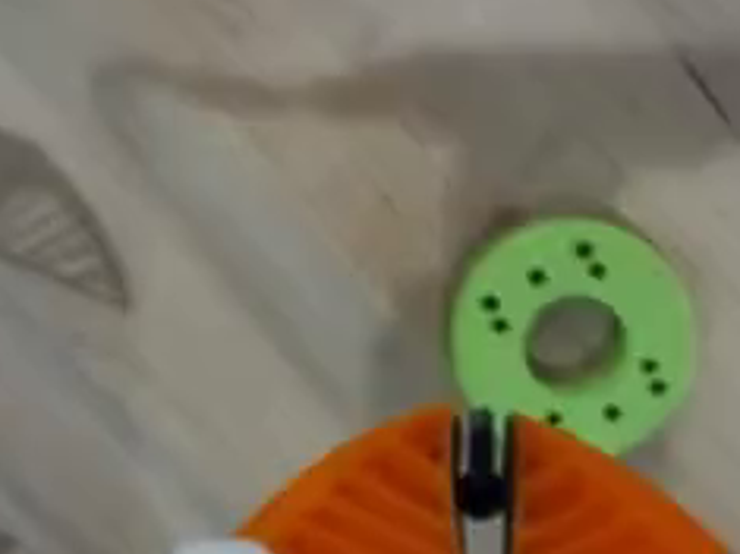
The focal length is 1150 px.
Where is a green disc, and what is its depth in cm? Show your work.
Pixel: (568, 332)
Edges: (459, 283), (691, 366)
Size in pixels = √((691 - 459)² + (366 - 283)²) = 246 px
Actual size ≈ 8.9 cm
Depth = focal length × actual size / size in pixels = 1150 × 8.9 / 246 = 41.6 cm
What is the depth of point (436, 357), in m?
0.431
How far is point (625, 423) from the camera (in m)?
0.421
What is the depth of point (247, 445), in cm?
43.5
